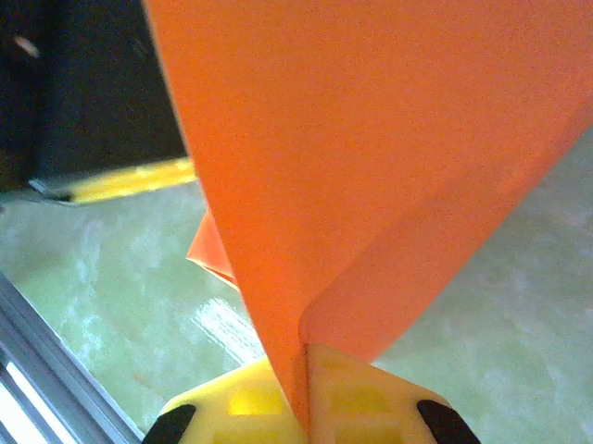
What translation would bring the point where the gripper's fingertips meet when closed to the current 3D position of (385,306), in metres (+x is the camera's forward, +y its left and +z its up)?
(0.087, -0.042, -0.006)

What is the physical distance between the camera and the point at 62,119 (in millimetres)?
70

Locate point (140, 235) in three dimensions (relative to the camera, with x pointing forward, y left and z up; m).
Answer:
(0.246, 0.109, -0.009)

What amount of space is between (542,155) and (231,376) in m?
0.180

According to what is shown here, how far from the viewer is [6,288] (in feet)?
0.914

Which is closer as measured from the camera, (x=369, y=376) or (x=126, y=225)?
(x=369, y=376)

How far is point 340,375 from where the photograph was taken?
7.4cm

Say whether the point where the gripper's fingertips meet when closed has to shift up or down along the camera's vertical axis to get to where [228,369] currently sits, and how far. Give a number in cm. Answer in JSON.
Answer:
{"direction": "down", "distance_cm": 5.2}

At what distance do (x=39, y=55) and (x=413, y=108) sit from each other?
0.455 ft

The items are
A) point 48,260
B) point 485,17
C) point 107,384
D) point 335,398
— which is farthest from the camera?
point 48,260

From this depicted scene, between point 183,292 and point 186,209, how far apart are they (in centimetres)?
5.4

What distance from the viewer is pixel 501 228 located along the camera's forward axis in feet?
0.594

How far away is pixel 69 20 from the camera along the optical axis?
70 mm

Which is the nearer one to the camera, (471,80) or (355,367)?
(355,367)

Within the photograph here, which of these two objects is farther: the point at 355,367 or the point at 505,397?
the point at 505,397

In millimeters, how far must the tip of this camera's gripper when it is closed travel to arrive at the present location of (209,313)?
145

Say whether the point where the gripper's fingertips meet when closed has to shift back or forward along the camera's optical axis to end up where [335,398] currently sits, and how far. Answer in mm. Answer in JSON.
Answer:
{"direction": "back", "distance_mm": 23}

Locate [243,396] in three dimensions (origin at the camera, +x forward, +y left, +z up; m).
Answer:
(0.071, 0.011, -0.035)

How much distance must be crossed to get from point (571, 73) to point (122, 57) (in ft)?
0.634

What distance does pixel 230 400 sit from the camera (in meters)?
0.069

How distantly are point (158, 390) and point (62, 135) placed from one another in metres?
0.207

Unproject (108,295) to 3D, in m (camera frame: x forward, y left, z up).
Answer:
(0.249, 0.132, -0.051)

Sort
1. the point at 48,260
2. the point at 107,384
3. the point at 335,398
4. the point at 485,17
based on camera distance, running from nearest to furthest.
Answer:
the point at 335,398 → the point at 485,17 → the point at 107,384 → the point at 48,260

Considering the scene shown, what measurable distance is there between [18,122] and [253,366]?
68mm

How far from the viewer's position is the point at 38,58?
0.232 ft

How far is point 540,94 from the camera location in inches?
6.65

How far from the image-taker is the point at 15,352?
26.9 centimetres
